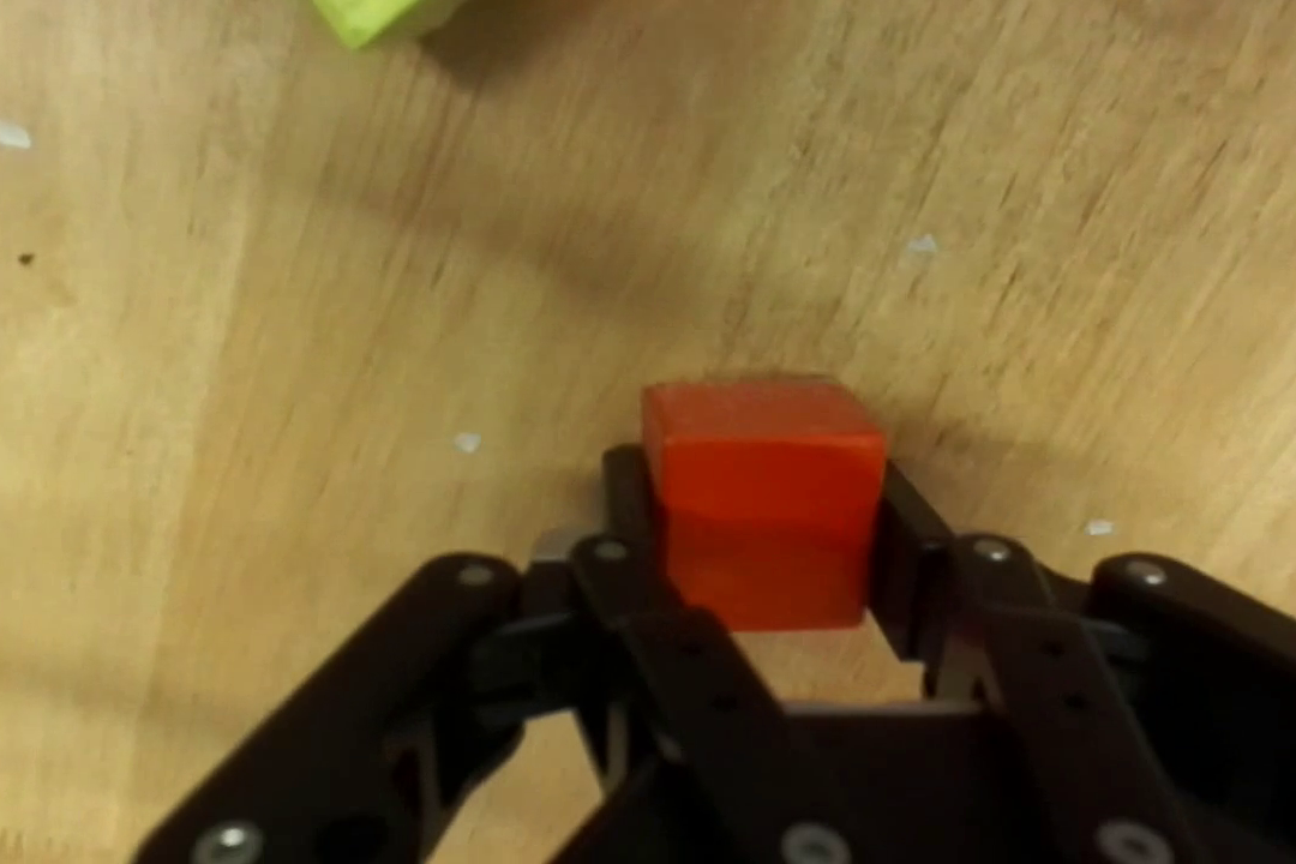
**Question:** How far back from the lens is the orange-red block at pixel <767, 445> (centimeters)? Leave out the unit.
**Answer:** 13.6

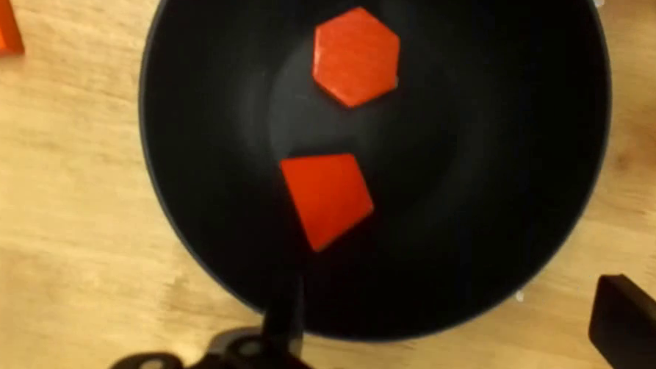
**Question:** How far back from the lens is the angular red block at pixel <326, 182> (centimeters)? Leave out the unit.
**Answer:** 25.7

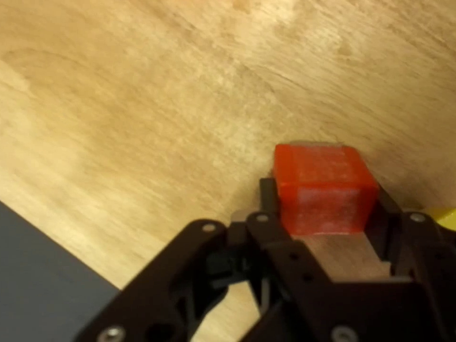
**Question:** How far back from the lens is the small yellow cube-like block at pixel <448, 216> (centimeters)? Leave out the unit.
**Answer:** 15.9

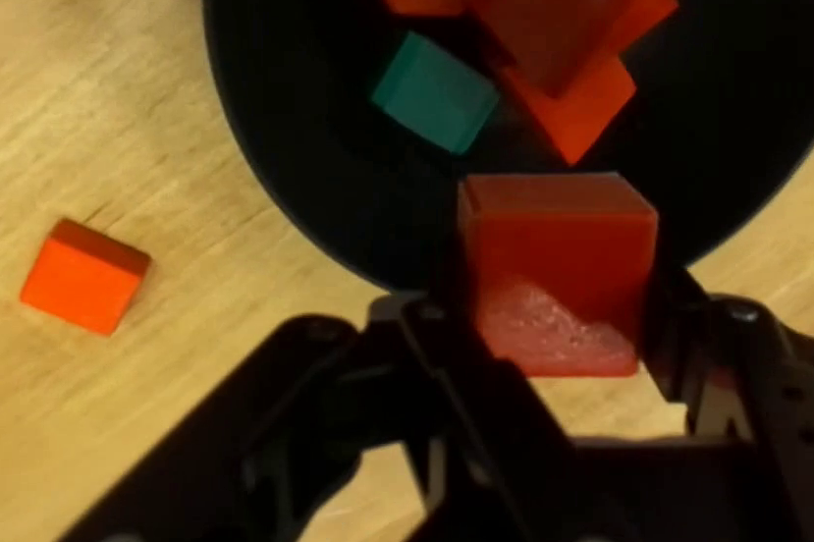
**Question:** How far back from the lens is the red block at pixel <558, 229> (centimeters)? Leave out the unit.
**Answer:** 14.2

